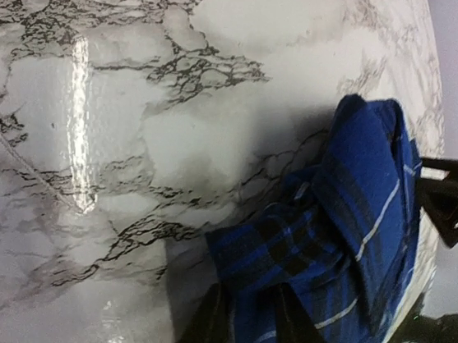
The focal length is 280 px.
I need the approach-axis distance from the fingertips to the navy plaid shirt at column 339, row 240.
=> About 2.7 cm.
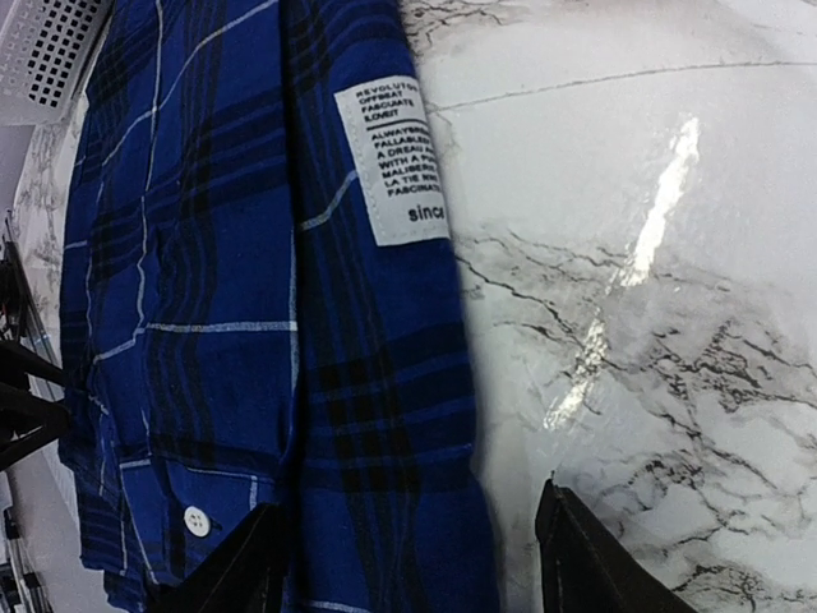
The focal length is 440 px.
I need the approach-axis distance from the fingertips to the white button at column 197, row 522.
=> About 2.8 cm.
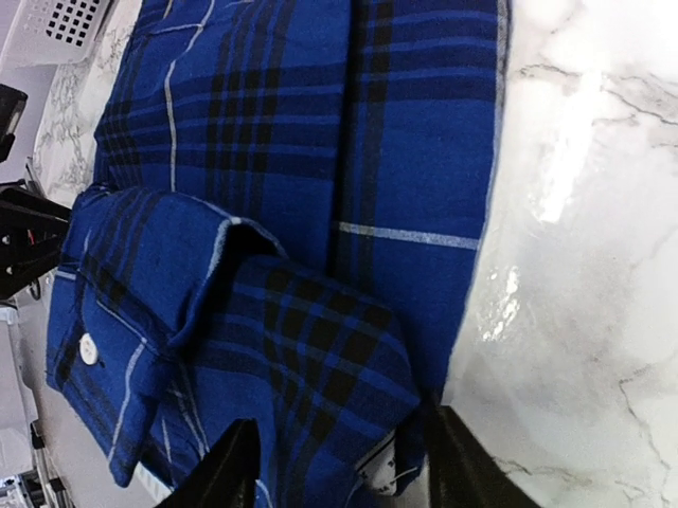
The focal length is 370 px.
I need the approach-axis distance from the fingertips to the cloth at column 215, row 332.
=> About 2.4 cm.
